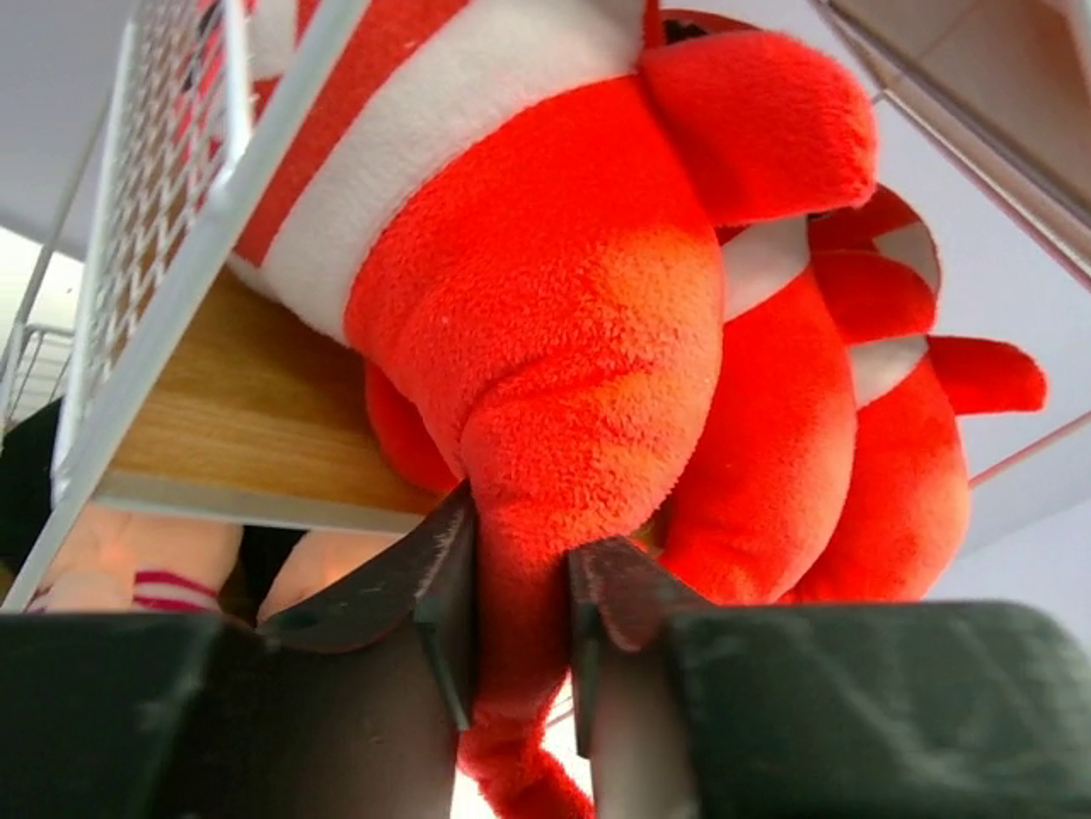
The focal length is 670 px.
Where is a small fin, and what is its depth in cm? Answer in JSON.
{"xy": [986, 376], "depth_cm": 25.6}
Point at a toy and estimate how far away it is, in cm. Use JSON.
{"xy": [505, 183], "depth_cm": 12.3}
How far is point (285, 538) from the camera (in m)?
0.33
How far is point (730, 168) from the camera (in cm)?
13.3
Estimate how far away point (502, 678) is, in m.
0.11
